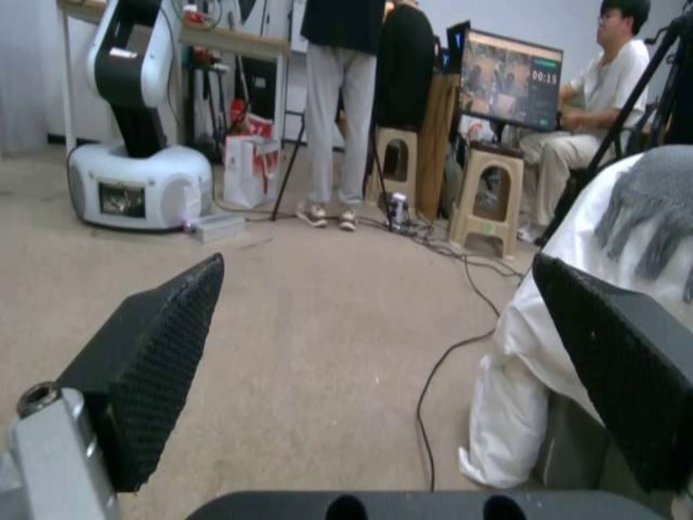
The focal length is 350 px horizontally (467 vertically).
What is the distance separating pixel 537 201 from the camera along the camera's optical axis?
2.364m

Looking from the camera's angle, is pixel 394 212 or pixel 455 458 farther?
pixel 394 212

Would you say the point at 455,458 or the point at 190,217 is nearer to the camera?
the point at 455,458

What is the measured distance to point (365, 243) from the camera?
1.812 m

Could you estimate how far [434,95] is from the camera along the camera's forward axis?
2.362m

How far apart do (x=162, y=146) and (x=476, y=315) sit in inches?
53.84

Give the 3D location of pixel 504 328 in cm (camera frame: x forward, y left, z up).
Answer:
(69.2, -31.1, -10.0)

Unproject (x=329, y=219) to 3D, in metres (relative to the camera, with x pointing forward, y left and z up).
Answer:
(1.978, 0.093, 0.168)

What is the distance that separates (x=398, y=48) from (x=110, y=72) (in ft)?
5.148

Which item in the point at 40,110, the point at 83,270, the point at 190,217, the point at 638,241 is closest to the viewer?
the point at 638,241

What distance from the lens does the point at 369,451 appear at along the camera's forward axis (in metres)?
0.749

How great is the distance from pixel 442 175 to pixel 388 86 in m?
0.583

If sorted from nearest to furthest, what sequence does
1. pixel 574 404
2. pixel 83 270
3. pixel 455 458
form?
pixel 574 404, pixel 455 458, pixel 83 270

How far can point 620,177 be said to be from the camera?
590mm

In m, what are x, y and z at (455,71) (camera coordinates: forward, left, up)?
(2.228, -0.694, 0.897)

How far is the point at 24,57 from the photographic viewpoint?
1.888 metres

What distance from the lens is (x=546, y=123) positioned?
2.034 metres

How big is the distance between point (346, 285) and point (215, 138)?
175.9 centimetres

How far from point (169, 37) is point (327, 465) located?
1.328 m

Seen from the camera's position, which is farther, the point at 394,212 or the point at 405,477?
the point at 394,212

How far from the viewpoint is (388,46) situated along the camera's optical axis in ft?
7.170

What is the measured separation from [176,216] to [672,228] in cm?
151.0

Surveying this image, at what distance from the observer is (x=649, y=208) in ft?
1.799
